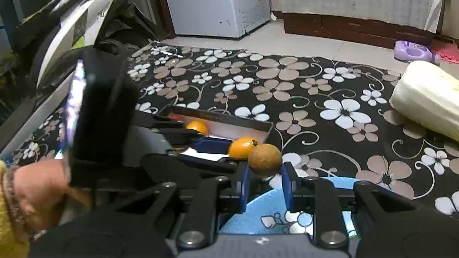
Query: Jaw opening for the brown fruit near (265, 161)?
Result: 0.8 inches
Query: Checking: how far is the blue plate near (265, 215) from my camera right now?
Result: 8.3 inches
